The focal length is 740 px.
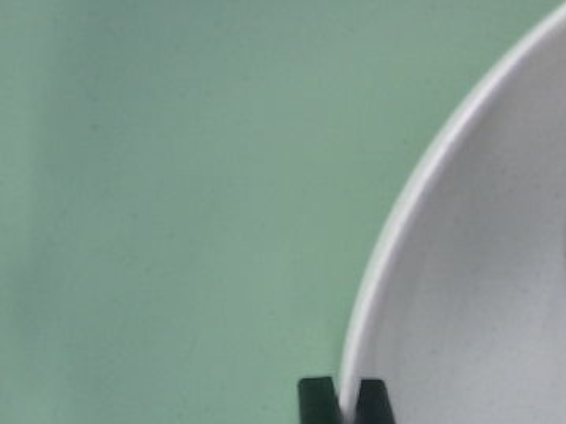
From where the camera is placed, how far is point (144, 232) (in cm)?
18.8

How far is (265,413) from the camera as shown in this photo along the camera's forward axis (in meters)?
0.21

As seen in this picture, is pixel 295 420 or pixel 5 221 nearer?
pixel 5 221

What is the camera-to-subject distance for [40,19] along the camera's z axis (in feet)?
0.57

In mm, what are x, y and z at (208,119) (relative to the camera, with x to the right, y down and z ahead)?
(-19, -23, 188)

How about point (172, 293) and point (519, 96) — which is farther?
point (172, 293)

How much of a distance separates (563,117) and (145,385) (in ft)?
0.41

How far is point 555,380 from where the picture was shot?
0.668 feet

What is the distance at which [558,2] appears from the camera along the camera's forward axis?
0.22 metres

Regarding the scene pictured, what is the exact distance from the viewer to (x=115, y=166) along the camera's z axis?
0.599ft

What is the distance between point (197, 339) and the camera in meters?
0.20

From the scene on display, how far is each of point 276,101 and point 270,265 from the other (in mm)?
44

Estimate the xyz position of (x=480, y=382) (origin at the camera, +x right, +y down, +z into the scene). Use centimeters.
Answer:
(5.2, 4.5, 19.4)

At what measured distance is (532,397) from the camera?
0.664 ft

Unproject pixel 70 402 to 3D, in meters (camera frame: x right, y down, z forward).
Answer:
(-0.055, 0.049, 0.189)

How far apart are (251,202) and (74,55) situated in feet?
0.18

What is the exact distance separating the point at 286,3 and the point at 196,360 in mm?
96

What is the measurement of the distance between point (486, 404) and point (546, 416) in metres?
0.02

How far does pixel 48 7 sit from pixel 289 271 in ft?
0.29

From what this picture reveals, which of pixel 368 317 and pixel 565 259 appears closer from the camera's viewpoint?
pixel 368 317

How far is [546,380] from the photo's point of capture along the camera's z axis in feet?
0.66
